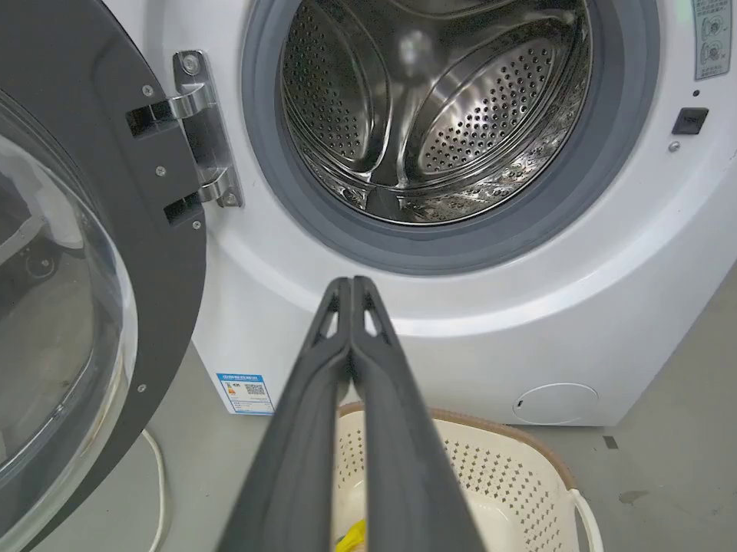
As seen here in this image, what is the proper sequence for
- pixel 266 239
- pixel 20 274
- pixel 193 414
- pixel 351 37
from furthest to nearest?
1. pixel 193 414
2. pixel 266 239
3. pixel 351 37
4. pixel 20 274

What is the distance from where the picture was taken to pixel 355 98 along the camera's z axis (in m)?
0.40

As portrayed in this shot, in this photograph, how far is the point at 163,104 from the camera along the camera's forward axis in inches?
11.03

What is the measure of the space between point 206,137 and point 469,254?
28.6 centimetres

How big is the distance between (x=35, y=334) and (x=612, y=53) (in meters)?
0.49

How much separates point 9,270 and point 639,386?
68.1 cm

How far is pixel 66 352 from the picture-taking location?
282 mm

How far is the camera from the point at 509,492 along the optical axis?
1.638 feet

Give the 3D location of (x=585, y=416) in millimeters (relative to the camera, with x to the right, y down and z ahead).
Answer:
(320, 210, 560)

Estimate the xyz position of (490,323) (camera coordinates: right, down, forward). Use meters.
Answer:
(0.144, 0.057, 0.451)

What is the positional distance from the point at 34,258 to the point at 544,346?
50.3 cm

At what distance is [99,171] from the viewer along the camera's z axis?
24.6cm

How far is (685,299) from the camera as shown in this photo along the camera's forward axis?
1.316 ft

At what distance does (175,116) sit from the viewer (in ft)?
0.95

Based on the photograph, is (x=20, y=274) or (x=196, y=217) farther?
(x=196, y=217)

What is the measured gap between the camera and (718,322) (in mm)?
760

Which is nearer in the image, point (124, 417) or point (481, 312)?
point (124, 417)

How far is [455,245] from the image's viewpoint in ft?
1.39

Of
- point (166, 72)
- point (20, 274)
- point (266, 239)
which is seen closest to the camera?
point (20, 274)

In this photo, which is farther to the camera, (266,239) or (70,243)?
(266,239)

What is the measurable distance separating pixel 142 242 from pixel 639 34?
1.339 feet

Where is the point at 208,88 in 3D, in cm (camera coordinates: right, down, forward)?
(-13.7, -15.9, 30.6)

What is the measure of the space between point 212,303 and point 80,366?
0.17m
